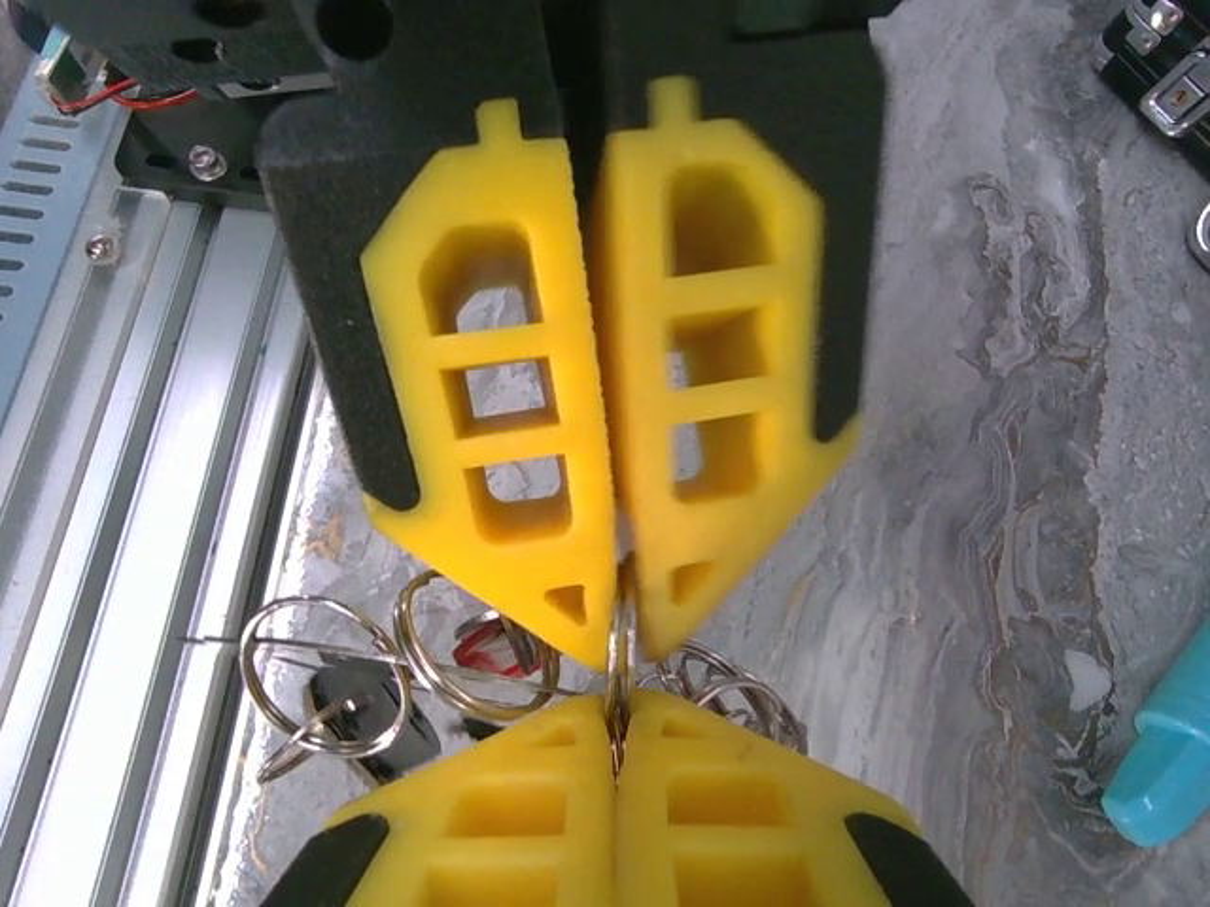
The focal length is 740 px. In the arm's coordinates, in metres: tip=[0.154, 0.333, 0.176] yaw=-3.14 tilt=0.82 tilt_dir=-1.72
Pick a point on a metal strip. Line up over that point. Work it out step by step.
Metal strip: pixel (120, 707)
Going straight down, the gripper lands at: (539, 735)
Gap right in the picture ≈ -0.131 m
Gap up in the picture ≈ 0.009 m
Picture right, in the arm's axes = (cos(yaw), sin(yaw)) = (cos(-3.14), sin(-3.14)) = (-1.000, -0.002)
Picture up, in the arm's axes = (-sin(yaw), cos(yaw)) = (0.002, -1.000)
Move = gap right * picture right + gap up * picture up = -0.131 * (-1.000, -0.002) + 0.009 * (0.002, -1.000) = (0.131, -0.009) m
New position = tip + move = (0.154, 0.333) + (0.131, -0.009) = (0.285, 0.324) m
Length of the move = sqrt(0.131^2 + (-0.009)^2) = 0.131 m
Lined up already (within 0.02 m)? 0.131 >= 0.02, so no
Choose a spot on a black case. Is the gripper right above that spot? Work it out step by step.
Black case: pixel (1158, 46)
Going straight down, the gripper lands at: (539, 735)
Gap right in the picture ≈ 0.277 m
Gap up in the picture ≈ 0.293 m
Picture right, in the arm's axes = (cos(yaw), sin(yaw)) = (cos(-3.14), sin(-3.14)) = (-1.000, -0.002)
Picture up, in the arm's axes = (-sin(yaw), cos(yaw)) = (0.002, -1.000)
Move = gap right * picture right + gap up * picture up = 0.277 * (-1.000, -0.002) + 0.293 * (0.002, -1.000) = (-0.276, -0.294) m
New position = tip + move = (0.154, 0.333) + (-0.276, -0.294) = (-0.122, 0.039) m
Length of the move = sqrt((-0.276)^2 + (-0.294)^2) = 0.403 m
Lined up (within 0.02 m)? 0.403 >= 0.02, so no
